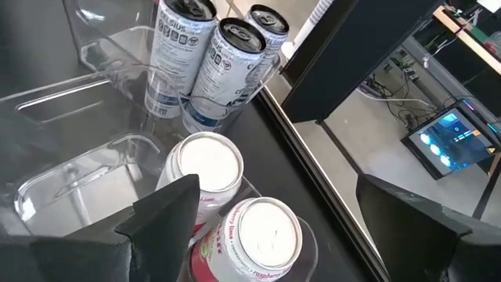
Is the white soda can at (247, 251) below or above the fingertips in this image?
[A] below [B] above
[A] below

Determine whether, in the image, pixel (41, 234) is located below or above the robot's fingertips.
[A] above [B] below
[B] below

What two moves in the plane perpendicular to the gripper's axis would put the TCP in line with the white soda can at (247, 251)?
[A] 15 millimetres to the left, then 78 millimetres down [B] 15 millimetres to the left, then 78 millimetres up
[A] 15 millimetres to the left, then 78 millimetres down

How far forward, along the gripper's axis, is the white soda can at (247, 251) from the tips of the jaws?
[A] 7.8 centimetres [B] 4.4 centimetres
[B] 4.4 centimetres

